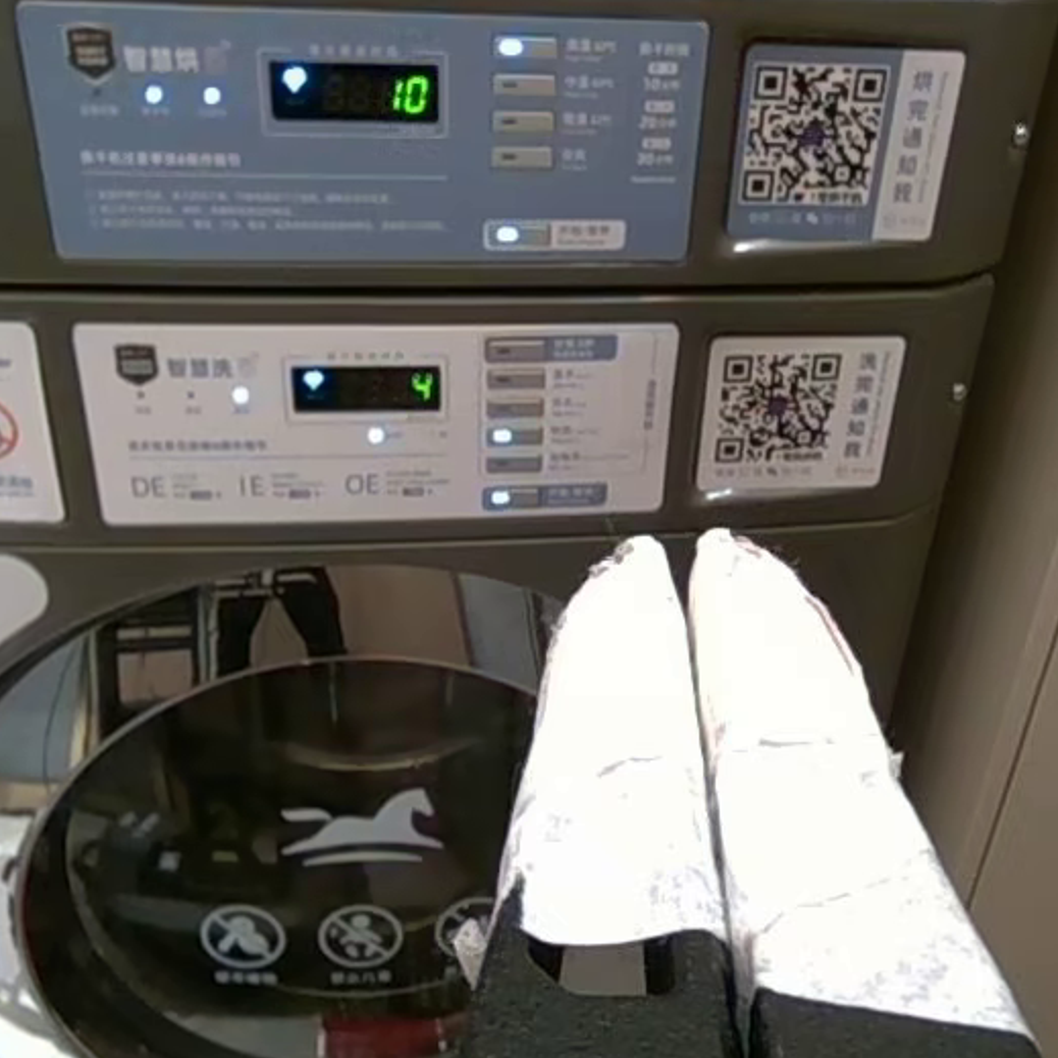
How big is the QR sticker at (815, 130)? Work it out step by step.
True size ≈ 6.0 cm
Edges: (812, 203), (819, 63)
Size in the image = √((819 - 812)² + (203 - 63)²) = 140 px
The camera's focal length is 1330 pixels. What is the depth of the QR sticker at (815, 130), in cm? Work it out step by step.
Depth = focal length · true size / size in the image = 1330 · 6.0 / 140 = 57.0 cm
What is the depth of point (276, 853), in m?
0.81
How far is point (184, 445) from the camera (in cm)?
63.0
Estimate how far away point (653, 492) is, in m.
0.69
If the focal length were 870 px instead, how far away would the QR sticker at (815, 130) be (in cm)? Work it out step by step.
Depth = focal length · true size / size in the image = 870 · 6.0 / 140 = 37.3 cm
